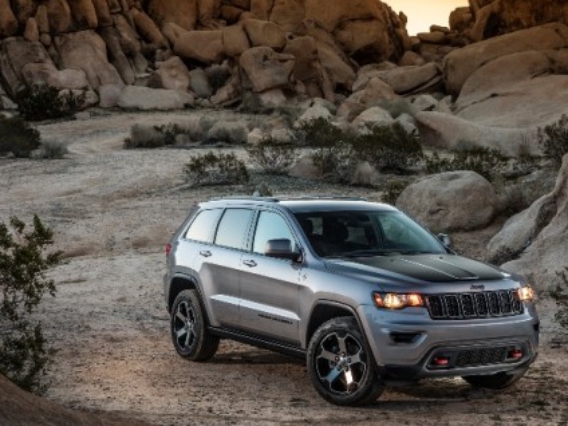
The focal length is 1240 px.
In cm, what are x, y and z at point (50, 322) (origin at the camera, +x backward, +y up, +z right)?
(-1476, -130, -279)

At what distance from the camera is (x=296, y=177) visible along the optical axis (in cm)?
2868

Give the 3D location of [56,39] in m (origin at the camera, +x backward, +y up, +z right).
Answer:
(-66.99, 9.38, -12.28)

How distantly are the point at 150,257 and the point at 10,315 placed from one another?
8.84 metres

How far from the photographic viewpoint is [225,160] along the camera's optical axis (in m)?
29.0

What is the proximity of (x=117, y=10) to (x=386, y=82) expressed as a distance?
19242mm

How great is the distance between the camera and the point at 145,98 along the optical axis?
199 feet

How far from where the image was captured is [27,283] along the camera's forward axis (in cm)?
1138

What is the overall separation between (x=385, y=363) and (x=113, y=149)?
3239cm

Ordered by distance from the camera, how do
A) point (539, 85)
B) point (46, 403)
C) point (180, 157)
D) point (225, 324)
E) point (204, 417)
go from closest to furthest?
point (46, 403)
point (204, 417)
point (225, 324)
point (180, 157)
point (539, 85)

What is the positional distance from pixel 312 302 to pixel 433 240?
1.67m

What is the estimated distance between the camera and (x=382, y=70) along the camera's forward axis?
240 ft

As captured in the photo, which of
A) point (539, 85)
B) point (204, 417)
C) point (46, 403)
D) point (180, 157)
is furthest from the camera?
point (539, 85)

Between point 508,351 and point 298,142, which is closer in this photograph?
point 508,351

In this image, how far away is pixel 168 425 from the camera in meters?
9.28

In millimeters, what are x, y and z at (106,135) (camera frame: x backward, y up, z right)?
(-47293, 2941, -6777)

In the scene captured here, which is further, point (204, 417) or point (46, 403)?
point (204, 417)

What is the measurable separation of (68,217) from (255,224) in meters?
12.9

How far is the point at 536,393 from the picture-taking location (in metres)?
11.0

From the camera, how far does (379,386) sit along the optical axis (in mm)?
9971

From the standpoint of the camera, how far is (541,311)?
1568cm

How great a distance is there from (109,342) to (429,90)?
1874 inches

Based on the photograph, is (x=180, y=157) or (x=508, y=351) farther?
(x=180, y=157)
